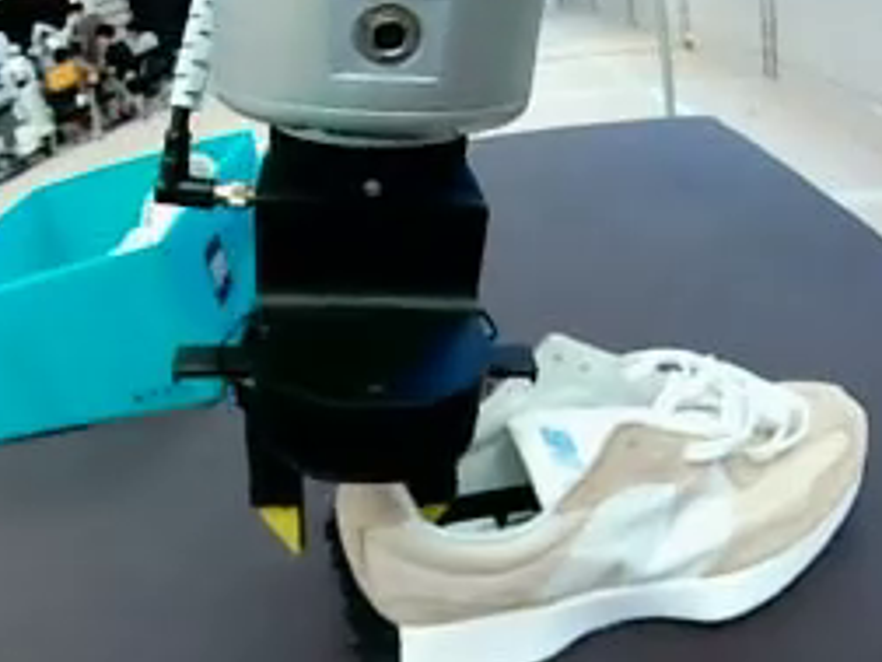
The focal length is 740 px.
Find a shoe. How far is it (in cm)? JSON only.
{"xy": [684, 485], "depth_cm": 30.3}
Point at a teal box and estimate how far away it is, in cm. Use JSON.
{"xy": [47, 334], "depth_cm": 52.5}
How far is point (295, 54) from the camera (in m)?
0.159
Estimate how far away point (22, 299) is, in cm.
50.4
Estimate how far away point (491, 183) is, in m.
0.873
